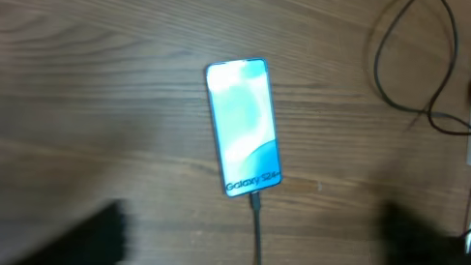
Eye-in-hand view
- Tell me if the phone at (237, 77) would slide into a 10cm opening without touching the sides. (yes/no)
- yes
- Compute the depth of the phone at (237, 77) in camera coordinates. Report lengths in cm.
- approximately 36.8cm
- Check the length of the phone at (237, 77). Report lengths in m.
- approximately 0.156m
